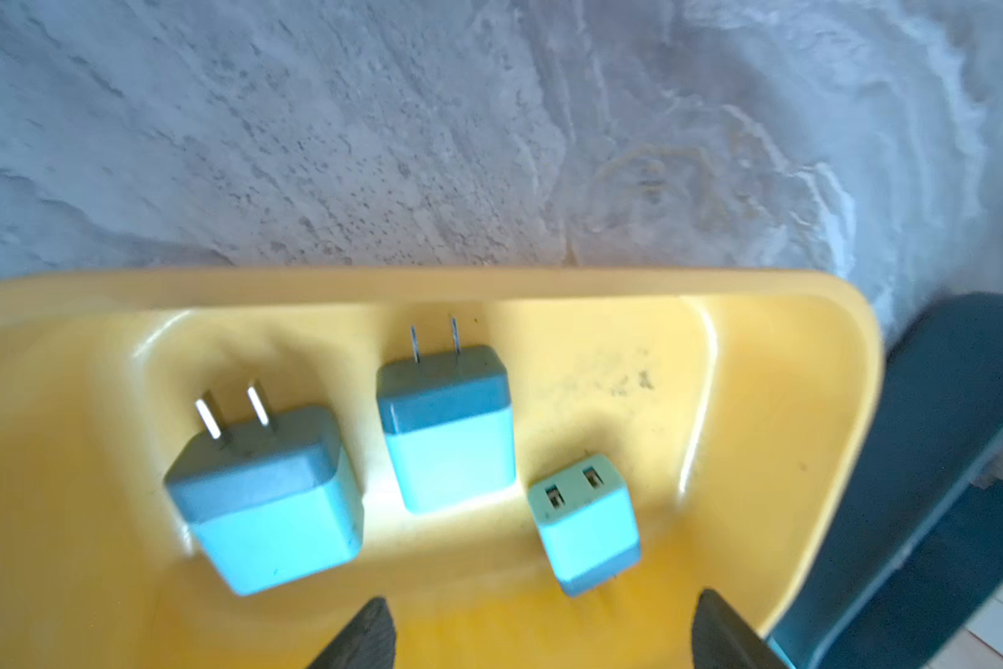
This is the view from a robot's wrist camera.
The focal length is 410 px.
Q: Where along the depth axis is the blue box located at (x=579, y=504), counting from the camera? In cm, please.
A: 16.7 centimeters
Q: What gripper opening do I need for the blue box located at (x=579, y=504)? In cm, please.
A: 3.9 centimeters
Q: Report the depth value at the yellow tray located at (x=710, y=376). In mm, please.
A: 191 millimeters
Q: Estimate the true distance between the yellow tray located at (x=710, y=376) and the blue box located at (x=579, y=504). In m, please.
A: 0.083 meters
